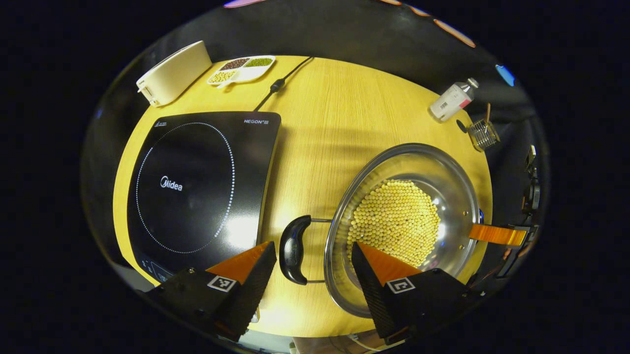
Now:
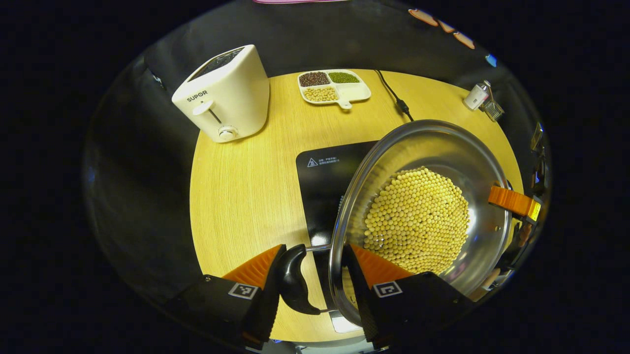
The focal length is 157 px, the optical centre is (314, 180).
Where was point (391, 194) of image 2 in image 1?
[378, 196]
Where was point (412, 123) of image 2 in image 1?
[413, 145]
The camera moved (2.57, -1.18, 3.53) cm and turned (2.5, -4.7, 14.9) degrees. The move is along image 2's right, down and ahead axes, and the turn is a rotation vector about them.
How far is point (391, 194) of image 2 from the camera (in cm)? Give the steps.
Same point in image 1: (378, 196)
Lens distortion: too large to triangulate
Depth by eye ≈ 17.2 cm
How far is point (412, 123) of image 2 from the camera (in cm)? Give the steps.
Same point in image 1: (413, 145)
Lens distortion: too large to triangulate
Depth by eye ≈ 12.2 cm
